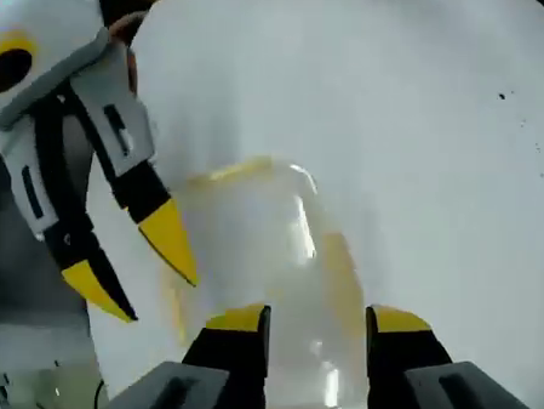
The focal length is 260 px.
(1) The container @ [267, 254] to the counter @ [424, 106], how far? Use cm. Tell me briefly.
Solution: Straight-line distance, the container @ [267, 254] to the counter @ [424, 106]: 23.4 centimetres.
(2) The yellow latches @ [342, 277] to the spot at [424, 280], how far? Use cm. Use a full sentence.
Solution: The actual distance between the yellow latches @ [342, 277] and the spot at [424, 280] is close to 7.6 centimetres.
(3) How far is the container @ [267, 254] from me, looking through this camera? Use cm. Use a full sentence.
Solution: The depth of the container @ [267, 254] is 22.7 centimetres.
